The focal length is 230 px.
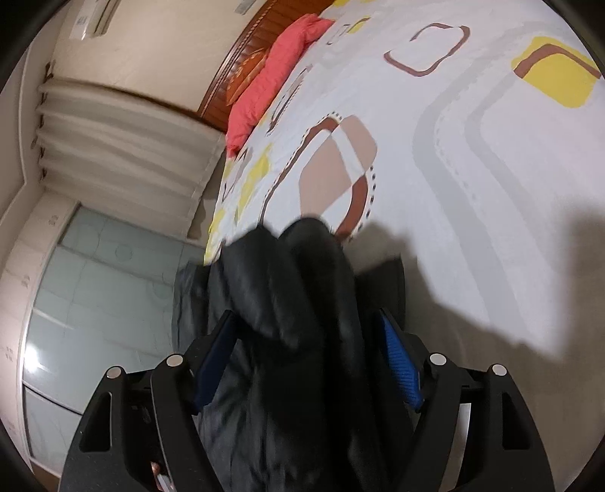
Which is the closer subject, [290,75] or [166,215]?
[290,75]

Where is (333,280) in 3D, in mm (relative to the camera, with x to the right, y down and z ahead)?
(14, 13, 118)

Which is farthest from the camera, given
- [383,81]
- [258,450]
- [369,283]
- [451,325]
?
[383,81]

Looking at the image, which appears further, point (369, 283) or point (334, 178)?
point (334, 178)

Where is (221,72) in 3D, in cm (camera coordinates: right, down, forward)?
(-55.4, -118.1, 108.4)

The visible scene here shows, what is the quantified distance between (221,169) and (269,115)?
111.2cm

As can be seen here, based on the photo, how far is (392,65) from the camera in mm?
191

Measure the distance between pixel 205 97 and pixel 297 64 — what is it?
0.88 metres

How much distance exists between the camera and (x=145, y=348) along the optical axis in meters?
1.54

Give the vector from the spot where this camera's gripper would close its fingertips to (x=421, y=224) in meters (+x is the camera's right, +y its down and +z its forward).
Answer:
(0.070, -0.055, 0.002)

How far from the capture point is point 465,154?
110mm

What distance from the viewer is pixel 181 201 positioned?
1.86 meters

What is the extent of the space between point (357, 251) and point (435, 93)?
15.2 cm

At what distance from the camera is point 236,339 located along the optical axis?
10.6 centimetres

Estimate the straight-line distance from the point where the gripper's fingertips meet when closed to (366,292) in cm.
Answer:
3.8

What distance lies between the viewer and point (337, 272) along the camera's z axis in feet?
0.39

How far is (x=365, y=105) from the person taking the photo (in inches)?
8.57

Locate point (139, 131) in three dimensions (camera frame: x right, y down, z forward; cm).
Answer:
(-126.7, -93.4, 123.7)

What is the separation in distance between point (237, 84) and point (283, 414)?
1277 mm

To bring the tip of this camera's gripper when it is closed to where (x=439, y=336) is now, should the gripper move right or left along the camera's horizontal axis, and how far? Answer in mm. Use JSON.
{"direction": "right", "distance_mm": 68}

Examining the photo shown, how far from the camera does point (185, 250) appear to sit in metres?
2.32

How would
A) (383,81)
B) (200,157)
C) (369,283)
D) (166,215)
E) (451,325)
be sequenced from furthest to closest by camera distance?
(166,215)
(200,157)
(383,81)
(369,283)
(451,325)

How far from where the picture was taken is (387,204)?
6.32 inches

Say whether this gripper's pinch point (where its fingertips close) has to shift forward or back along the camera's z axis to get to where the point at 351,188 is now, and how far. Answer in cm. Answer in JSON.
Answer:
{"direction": "forward", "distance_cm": 7.4}

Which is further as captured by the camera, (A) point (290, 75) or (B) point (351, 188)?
(A) point (290, 75)

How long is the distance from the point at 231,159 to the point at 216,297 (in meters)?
1.22

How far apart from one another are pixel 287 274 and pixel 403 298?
0.207 ft
